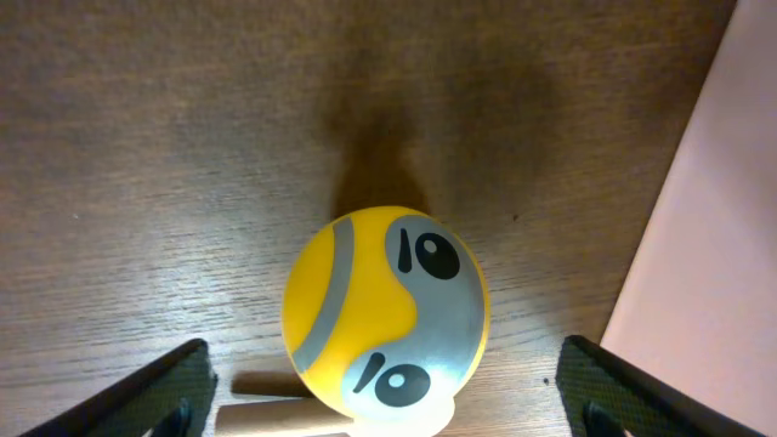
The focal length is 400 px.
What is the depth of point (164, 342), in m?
0.161
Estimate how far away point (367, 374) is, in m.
0.088
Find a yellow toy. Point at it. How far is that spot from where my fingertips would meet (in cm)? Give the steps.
Where the fingertips would meet: at (385, 359), depth ≈ 9.5 cm
Yellow toy: at (384, 319), depth ≈ 8.7 cm
Forward = object depth - fingertip depth = 8.7 - 9.5 = -0.8 cm
Right of the fingertips ≈ 0.0 cm
Down from the fingertips ≈ -1.2 cm
Distance = sqrt(forward^2 + right^2 + down^2) = sqrt((-0.8)^2 + 0.0^2 + (-1.2)^2) = 1.4 cm
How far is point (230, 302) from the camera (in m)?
0.151
